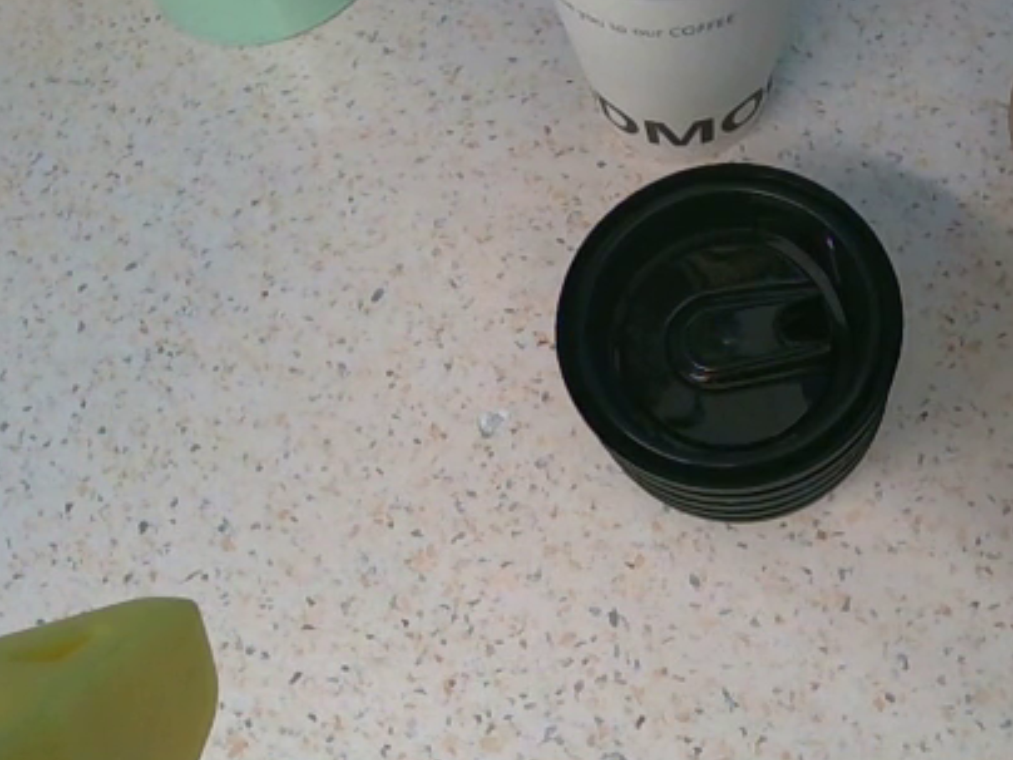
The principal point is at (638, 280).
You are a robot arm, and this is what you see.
[request] In meters, what is the displacement from the camera's optical center to the top black lid? Use the axes x right, y down, z forward.
[reply] [0.026, 0.005, 0.278]
